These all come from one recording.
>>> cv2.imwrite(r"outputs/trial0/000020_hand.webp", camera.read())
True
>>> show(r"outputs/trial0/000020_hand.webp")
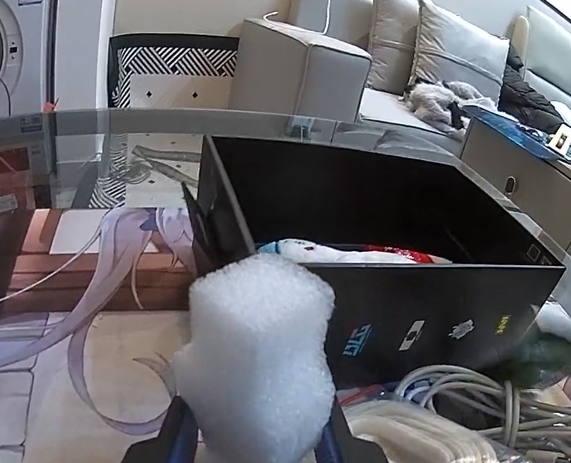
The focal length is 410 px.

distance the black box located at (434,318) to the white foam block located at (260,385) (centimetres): 11
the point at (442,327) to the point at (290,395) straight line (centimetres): 12
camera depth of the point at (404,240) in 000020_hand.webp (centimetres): 30
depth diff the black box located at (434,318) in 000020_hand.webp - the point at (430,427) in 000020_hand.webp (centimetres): 4
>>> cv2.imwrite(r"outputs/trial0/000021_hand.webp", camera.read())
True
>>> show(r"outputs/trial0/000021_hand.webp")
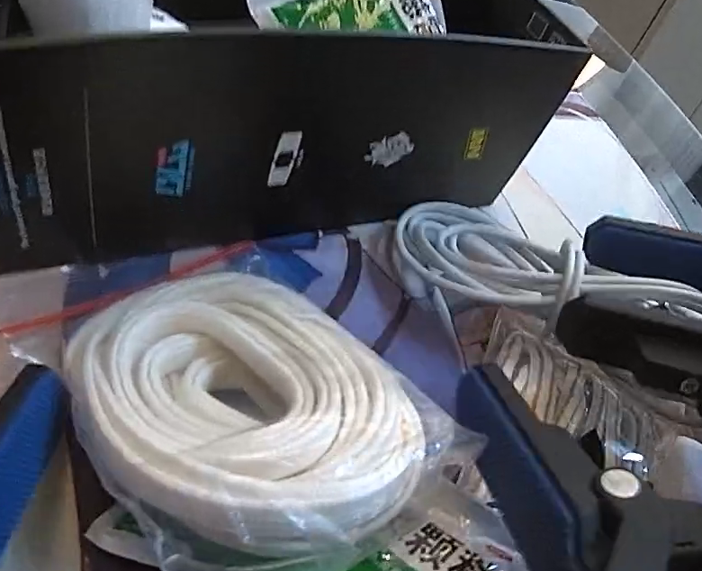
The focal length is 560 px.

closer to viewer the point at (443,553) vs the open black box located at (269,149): point at (443,553)
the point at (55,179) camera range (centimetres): 11
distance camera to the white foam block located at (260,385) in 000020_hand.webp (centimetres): 8
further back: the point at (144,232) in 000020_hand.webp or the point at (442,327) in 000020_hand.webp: point at (144,232) in 000020_hand.webp
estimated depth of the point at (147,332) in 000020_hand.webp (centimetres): 19
